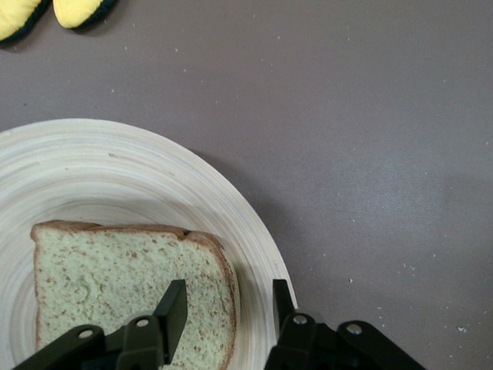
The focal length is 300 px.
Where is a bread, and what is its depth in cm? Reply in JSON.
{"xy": [100, 274], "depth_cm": 20.0}
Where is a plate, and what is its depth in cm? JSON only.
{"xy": [105, 173], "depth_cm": 21.3}
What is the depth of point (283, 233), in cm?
22.6
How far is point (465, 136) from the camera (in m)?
0.219
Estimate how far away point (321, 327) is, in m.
0.118
